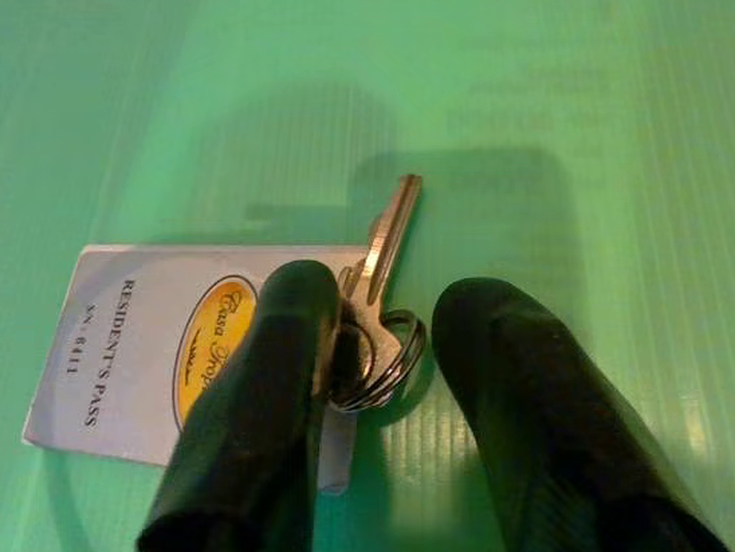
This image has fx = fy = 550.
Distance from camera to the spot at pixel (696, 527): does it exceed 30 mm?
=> Yes
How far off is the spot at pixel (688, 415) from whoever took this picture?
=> 101 mm
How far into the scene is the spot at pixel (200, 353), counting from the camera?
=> 117 mm
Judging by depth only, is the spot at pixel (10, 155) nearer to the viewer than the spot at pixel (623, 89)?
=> No
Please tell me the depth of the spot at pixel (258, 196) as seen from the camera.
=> 142 mm
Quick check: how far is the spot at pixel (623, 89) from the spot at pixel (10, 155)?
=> 186 mm
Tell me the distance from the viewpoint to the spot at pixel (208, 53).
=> 165 mm
